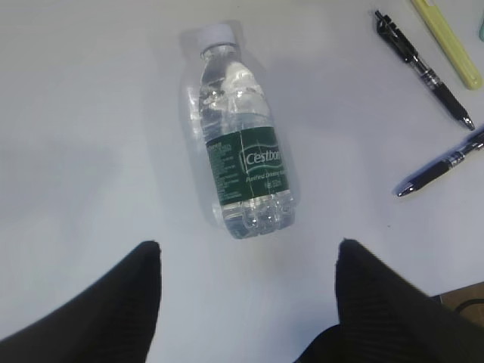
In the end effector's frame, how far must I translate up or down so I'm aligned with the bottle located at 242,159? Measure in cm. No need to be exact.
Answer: down: 2 cm
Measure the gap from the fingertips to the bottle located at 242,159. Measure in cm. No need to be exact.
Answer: approximately 17 cm
